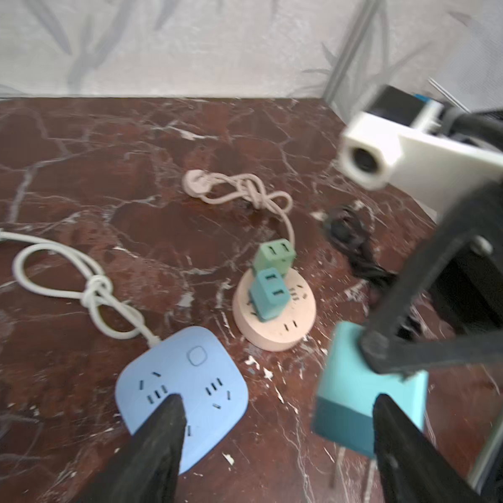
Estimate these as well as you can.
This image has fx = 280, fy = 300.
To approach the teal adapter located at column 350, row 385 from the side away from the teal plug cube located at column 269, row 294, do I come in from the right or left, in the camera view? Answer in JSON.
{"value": "right"}
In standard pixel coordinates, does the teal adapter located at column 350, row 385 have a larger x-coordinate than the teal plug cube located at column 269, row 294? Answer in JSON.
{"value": "yes"}
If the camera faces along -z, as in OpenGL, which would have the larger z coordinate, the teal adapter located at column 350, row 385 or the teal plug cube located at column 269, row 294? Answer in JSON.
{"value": "the teal adapter"}
